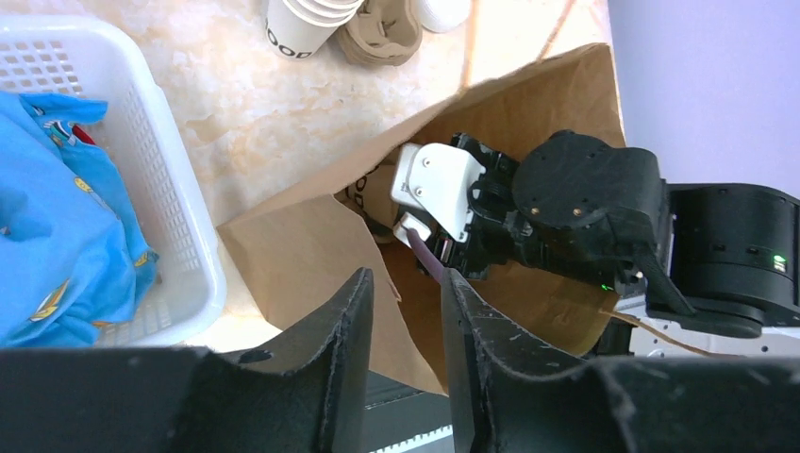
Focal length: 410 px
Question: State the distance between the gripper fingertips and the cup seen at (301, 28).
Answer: 36 cm.

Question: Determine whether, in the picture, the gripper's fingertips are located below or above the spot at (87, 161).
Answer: Below.

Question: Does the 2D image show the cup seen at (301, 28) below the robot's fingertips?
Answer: No.

